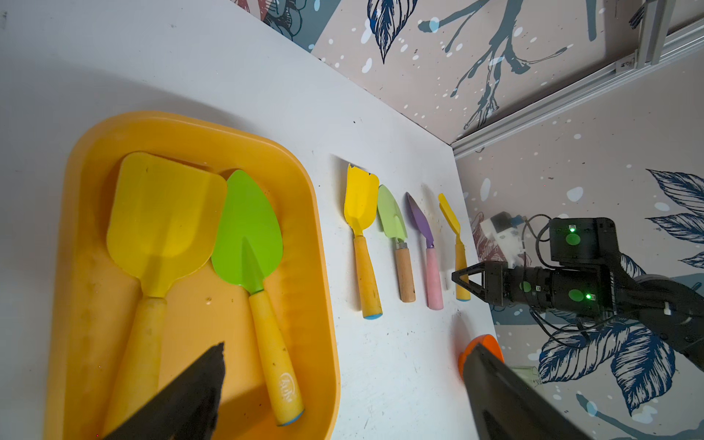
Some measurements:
If the photo were mistakenly rotated 180 degrees and then flipped top-to-bottom, which side of centre would the yellow shovel located at (169, 197) be on, right or left?
(a) right (b) left
Answer: a
Which border of the image, left or right, is farther from the yellow shovel located at (169, 197)?
(a) right (b) left
Answer: a
